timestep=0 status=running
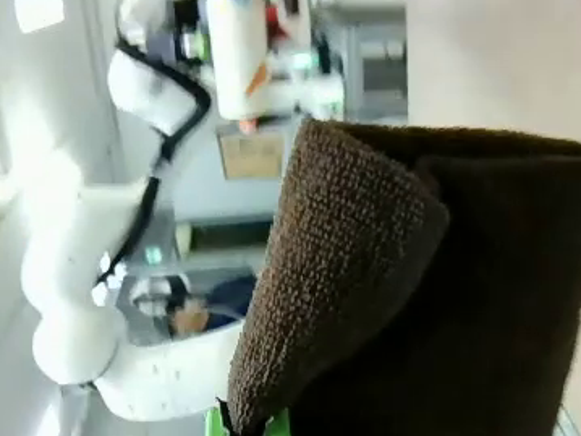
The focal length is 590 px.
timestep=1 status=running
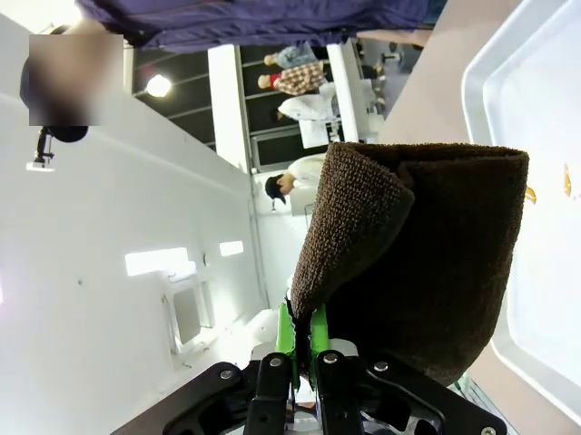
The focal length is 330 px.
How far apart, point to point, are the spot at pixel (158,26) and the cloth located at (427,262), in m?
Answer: 0.67 m.
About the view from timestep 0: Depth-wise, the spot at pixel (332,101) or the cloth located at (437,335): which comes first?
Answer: The cloth located at (437,335).
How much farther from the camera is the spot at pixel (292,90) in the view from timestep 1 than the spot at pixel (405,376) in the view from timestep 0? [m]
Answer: 3.94 m.
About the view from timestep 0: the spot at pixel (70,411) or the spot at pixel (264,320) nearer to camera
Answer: The spot at pixel (264,320).
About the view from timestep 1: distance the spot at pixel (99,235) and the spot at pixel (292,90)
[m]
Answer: 3.03 m.
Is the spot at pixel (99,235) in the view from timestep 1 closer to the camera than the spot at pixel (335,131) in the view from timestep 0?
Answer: No.
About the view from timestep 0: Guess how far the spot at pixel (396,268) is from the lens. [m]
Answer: 0.11 m.
